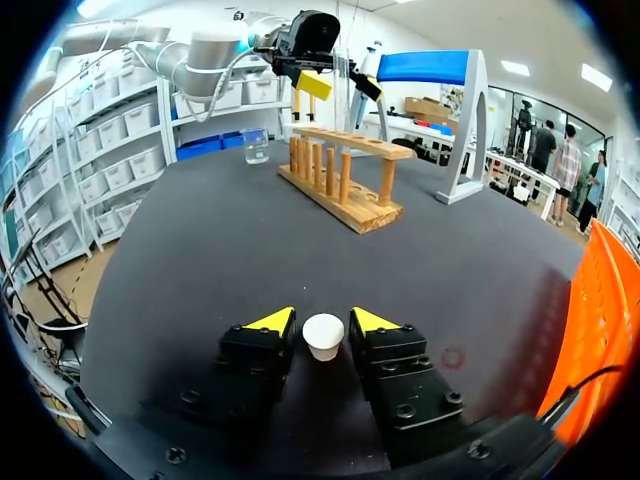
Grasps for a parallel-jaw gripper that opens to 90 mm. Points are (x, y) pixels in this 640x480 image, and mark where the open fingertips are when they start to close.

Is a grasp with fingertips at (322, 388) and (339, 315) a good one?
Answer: Yes

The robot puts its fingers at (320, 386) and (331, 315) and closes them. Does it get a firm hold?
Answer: Yes

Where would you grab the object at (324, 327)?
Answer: [[287, 347], [361, 346]]

